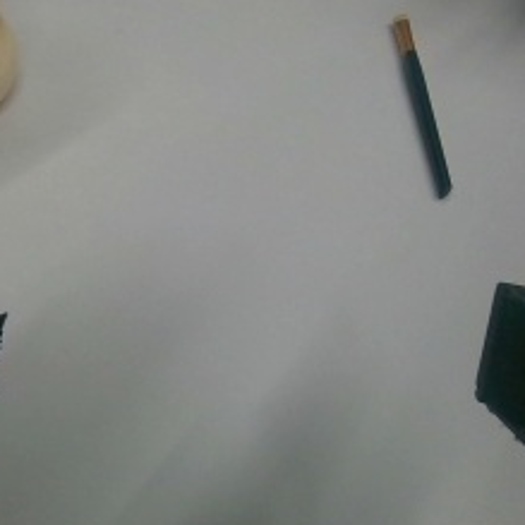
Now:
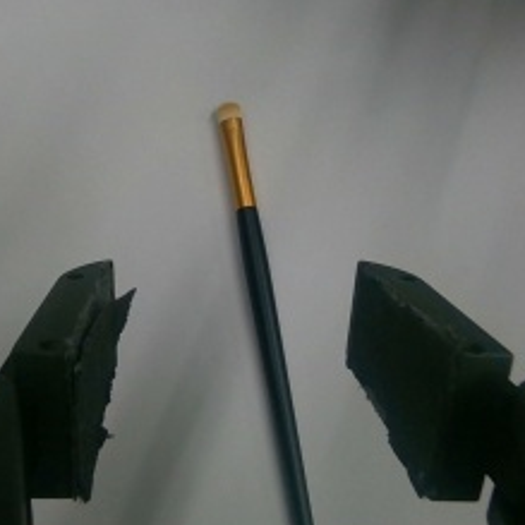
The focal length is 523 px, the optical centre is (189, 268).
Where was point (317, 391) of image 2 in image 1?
[455, 142]
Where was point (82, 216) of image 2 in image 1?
[305, 52]
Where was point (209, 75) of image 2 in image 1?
[387, 15]
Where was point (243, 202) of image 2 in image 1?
[409, 53]
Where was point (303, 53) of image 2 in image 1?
[449, 15]
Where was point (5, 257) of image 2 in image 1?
[259, 59]
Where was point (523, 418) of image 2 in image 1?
on the gripper
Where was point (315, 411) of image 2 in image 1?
[453, 148]
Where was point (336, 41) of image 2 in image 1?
[473, 13]
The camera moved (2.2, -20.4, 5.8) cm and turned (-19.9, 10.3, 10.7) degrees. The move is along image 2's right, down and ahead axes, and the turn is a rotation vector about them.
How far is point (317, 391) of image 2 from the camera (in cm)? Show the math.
Same point in image 1: (455, 142)
Lens distortion: small
Without the rotation = (455, 142) rotated by (19.9, -10.3, -10.7) degrees = (332, -105)
Disparity in y = -105 − 391 = -496 px
Pixels from centre = -105 − 268 = -373 px
Depth = (focal length × move down − pixels from centre × move ahead) ÷ disparity = (523 × (-20.4) − (-373) × 5.8) ÷ (-496) = (-10669.2 − (-2163.4)) ÷ (-496) = -8505.8 ÷ (-496) = 17.1 cm
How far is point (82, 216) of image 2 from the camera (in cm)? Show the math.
Same point in image 1: (305, 52)
Lens distortion: small
Without the rotation = (305, 52) rotated by (19.9, -10.3, -10.7) degrees = (154, -215)
Disparity in y = -215 − 216 = -431 px
Pixels from centre = -215 − 268 = -483 px
Depth = (focal length × move down − pixels from centre × move ahead) ÷ disparity = (523 × (-20.4) − (-483) × 5.8) ÷ (-431) = (-10669.2 − (-2801.4)) ÷ (-431) = -7867.8 ÷ (-431) = 18.3 cm
